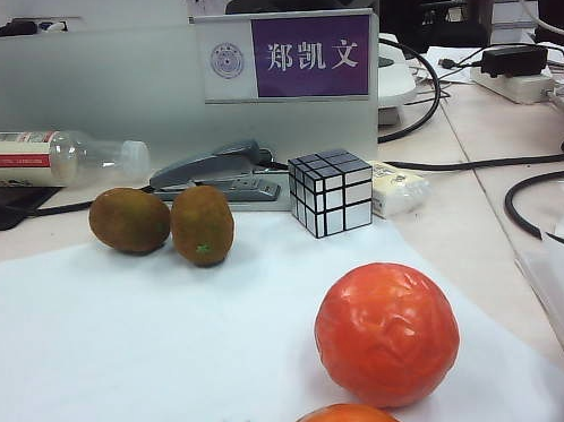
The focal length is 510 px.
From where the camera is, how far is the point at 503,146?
62.0 centimetres

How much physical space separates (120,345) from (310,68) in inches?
13.51

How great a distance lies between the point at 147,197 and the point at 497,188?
343 mm

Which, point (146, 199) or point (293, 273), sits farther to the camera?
point (146, 199)

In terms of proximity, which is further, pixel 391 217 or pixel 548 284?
pixel 391 217

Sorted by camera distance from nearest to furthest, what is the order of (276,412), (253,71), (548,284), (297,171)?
(276,412) < (548,284) < (297,171) < (253,71)

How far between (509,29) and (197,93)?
9.997 feet

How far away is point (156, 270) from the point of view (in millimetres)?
432

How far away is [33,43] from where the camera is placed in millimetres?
586

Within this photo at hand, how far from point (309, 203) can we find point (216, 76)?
0.20 m

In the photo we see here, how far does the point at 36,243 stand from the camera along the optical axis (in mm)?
493

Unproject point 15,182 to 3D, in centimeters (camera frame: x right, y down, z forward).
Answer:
(-30.4, -3.2, 59.3)

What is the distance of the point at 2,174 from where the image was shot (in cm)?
58.6

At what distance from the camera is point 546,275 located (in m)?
0.38

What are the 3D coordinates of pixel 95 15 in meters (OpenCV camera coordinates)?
(-0.247, -0.259, 0.696)

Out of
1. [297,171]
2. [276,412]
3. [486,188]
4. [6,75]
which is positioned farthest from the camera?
[6,75]

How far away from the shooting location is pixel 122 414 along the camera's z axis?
0.970 ft

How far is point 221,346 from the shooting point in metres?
0.34

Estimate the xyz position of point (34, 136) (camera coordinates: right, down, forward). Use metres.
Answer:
(-0.278, -0.084, 0.587)

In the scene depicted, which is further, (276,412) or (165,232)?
(165,232)

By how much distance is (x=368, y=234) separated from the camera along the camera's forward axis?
459 mm

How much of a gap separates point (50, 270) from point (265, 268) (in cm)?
18.9

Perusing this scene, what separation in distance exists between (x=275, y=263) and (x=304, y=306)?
65mm
